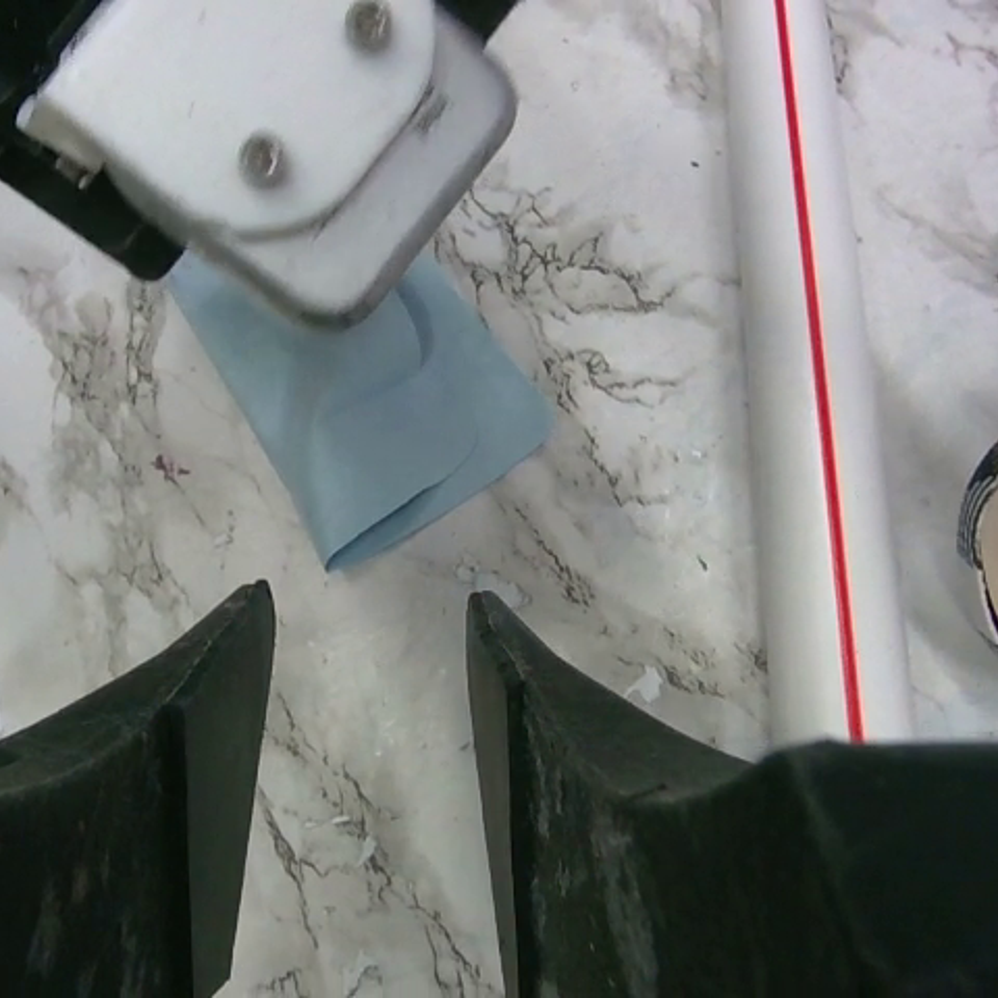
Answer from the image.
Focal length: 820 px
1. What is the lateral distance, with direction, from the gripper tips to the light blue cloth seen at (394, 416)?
right: 0.5cm
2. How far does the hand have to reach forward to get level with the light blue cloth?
8.8cm
